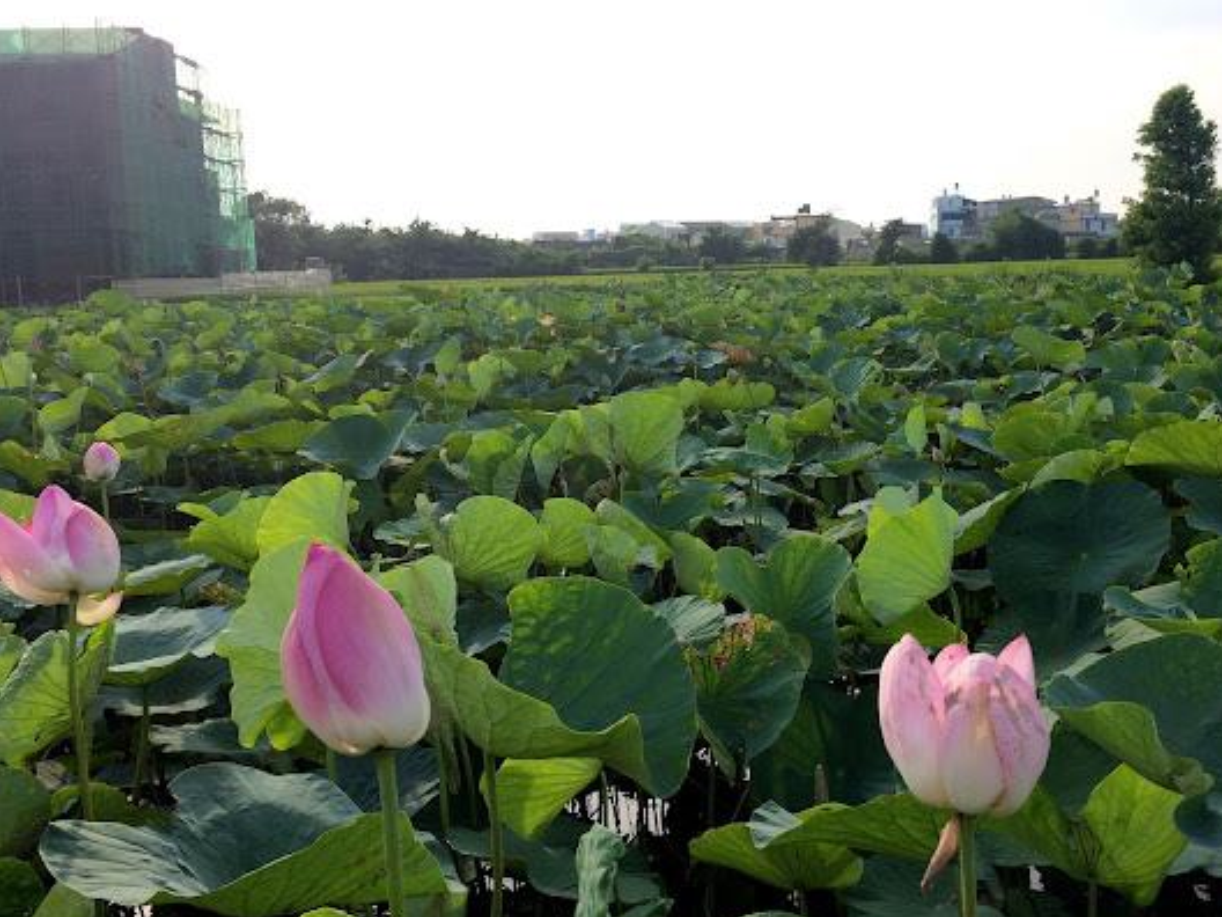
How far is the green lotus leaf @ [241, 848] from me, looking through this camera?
146 centimetres.
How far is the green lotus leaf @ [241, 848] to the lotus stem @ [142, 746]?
17 centimetres.
